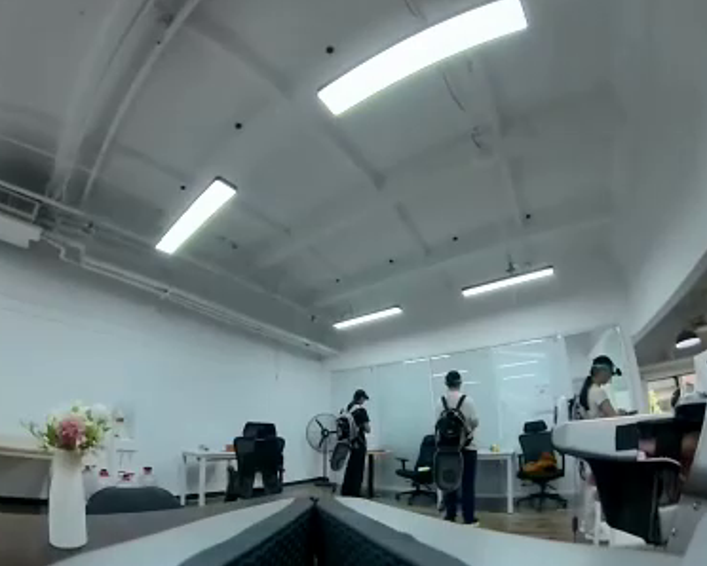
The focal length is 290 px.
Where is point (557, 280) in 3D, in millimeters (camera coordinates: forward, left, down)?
(4401, -3331, -191)

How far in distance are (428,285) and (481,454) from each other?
297.5cm

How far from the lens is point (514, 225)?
399.7cm

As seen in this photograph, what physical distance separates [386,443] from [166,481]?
3549 mm

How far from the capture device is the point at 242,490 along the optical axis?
2.044 metres

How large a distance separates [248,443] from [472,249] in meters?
3.854

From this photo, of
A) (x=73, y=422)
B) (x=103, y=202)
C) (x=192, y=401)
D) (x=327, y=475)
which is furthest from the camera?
(x=327, y=475)

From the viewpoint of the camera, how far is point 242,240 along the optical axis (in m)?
3.893

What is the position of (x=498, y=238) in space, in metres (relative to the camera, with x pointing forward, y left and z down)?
(4.047, -2.044, -0.685)

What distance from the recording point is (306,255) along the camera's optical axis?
443.9 centimetres

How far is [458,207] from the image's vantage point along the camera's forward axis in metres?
3.778

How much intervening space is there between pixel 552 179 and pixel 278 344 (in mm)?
4774

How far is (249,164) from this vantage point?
2.860 m

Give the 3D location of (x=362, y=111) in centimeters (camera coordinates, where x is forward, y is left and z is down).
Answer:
(260.1, -11.0, -158.4)

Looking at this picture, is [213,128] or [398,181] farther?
[398,181]

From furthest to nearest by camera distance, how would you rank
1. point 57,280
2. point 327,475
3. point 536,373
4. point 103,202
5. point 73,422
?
point 327,475, point 536,373, point 103,202, point 57,280, point 73,422

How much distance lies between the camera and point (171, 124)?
2247 millimetres

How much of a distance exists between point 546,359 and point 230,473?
4625mm

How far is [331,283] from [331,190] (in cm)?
214.6

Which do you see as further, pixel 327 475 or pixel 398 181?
pixel 327 475

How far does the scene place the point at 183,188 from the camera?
2.924 metres

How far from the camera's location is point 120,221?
9.852ft
